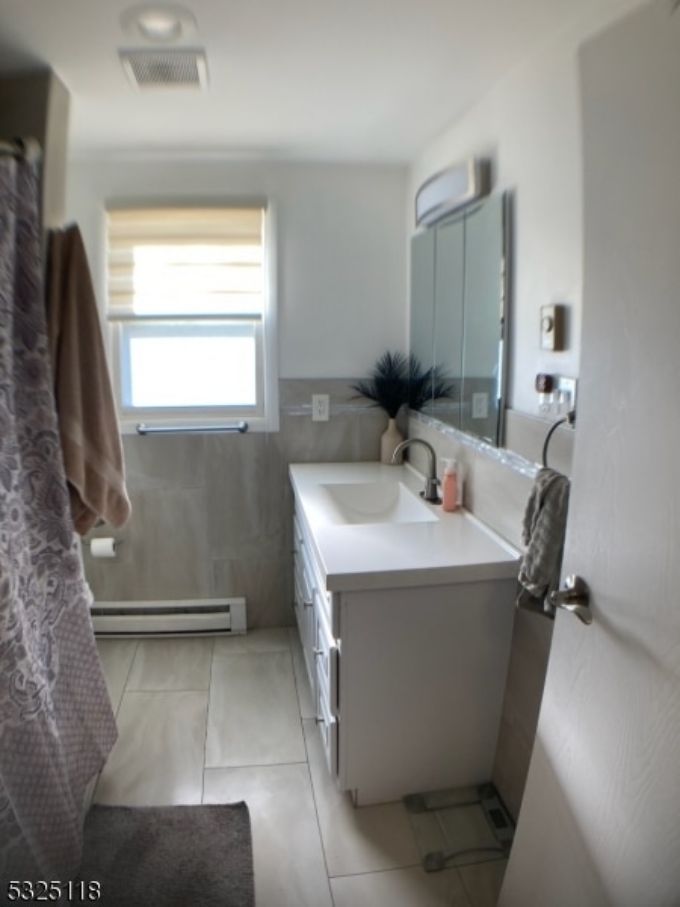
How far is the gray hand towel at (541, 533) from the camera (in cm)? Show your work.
Opposite edges: (550, 467), (535, 611)
True size ≈ 33.2 cm
Size in the image = √((550 − 535)² + (611 − 467)²) = 145 px
Focal length ≈ 580 px
Depth = focal length × true size / size in the image = 580 × 33.2 / 145 = 132.8 cm
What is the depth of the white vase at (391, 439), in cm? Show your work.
Opposite edges: (397, 423), (381, 463)
True size ≈ 20.0 cm
Size in the image = √((397 − 381)² + (463 − 423)²) = 43 px
Depth = focal length × true size / size in the image = 580 × 20.0 / 43 = 269.8 cm
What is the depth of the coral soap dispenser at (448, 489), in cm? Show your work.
Opposite edges: (450, 459), (450, 512)
True size ≈ 18.6 cm
Size in the image = 512 − 459 = 53 px
Depth = focal length × true size / size in the image = 580 × 18.6 / 53 = 203.5 cm
